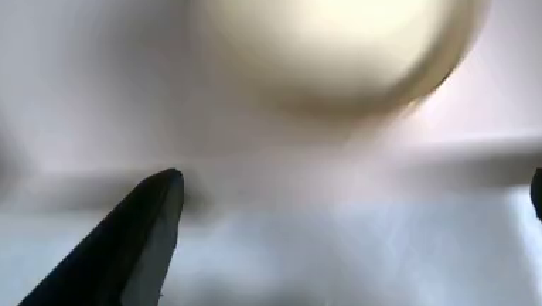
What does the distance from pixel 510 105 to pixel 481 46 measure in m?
0.037

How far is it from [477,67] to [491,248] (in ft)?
1.483

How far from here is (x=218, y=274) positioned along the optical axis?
70.8 cm

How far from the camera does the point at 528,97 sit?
242 millimetres

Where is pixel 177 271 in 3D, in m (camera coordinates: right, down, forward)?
(-0.142, 0.182, 0.720)

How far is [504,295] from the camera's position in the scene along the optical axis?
1.967 ft

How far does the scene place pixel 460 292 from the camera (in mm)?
617

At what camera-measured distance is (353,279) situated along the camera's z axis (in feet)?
2.168

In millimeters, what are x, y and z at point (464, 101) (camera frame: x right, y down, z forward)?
(109, -29, 252)

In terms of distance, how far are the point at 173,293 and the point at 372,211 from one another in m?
0.331

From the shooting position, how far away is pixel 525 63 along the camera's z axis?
243mm

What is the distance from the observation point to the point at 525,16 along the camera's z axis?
24.3 cm

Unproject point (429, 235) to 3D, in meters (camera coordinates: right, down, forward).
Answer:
(0.229, 0.119, 0.640)

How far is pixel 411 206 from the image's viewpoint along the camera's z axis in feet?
2.134

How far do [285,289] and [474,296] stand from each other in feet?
0.903

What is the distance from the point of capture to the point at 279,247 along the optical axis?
693 mm
